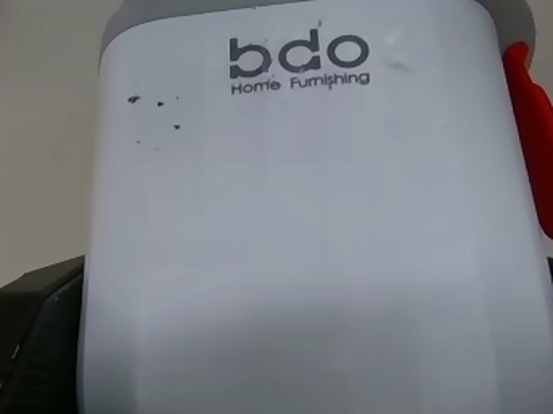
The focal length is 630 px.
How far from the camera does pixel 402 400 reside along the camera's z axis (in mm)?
70

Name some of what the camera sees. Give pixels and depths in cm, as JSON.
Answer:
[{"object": "case", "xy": [320, 288], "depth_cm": 7.5}]

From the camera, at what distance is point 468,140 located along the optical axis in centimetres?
8.3

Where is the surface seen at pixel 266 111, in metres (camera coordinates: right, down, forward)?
(-0.001, -0.013, 0.085)

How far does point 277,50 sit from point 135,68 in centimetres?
2.1

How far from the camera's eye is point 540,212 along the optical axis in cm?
10.2

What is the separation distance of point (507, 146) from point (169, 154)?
0.147 feet

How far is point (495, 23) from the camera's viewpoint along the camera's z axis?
102 mm

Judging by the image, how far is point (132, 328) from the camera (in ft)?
0.244

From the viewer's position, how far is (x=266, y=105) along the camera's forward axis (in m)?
0.085

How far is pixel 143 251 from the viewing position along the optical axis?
0.079 meters

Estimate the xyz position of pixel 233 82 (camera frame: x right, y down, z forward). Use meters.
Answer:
(-0.006, -0.017, 0.088)

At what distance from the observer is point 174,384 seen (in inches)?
2.79

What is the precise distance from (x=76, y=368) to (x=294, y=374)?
0.031m
